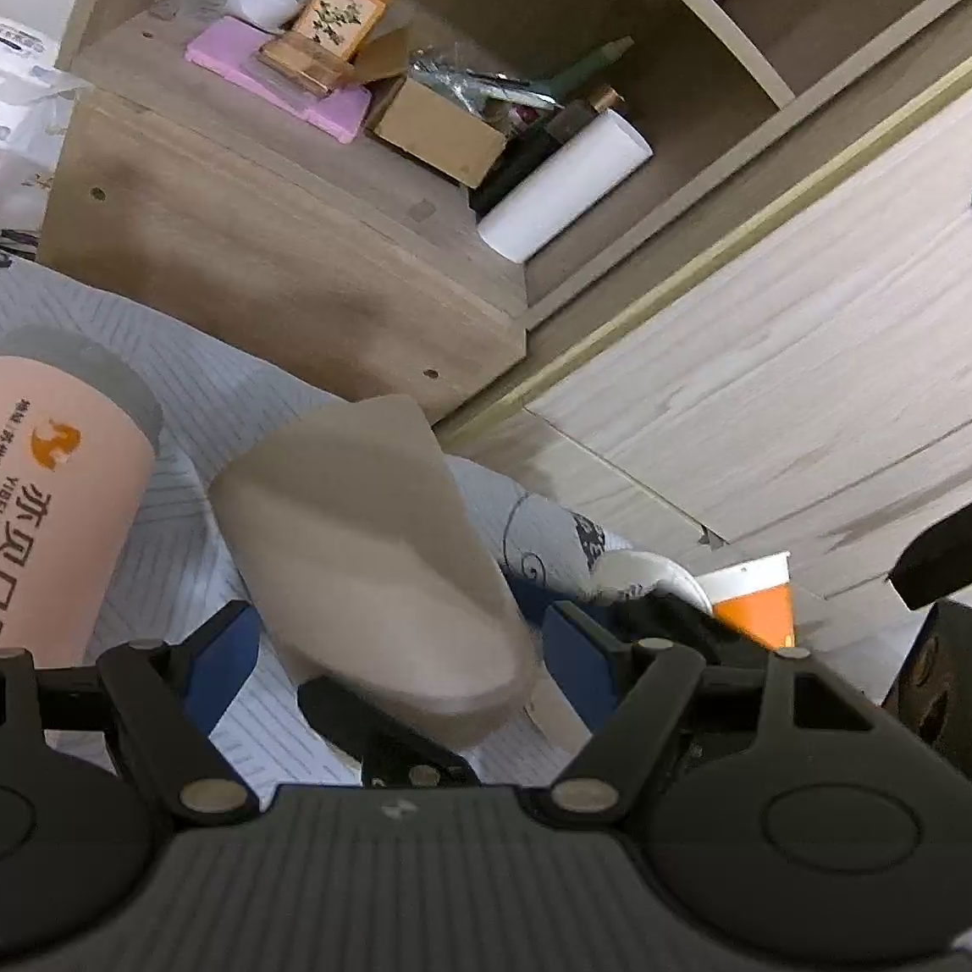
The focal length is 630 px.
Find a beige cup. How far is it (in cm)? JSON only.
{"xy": [371, 569], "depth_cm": 16.1}
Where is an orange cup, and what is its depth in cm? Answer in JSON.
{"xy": [751, 594], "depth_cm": 30.0}
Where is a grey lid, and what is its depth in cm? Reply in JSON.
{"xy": [88, 365], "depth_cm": 14.6}
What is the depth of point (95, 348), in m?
0.15
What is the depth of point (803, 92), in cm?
32.9
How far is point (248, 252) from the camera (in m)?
0.50
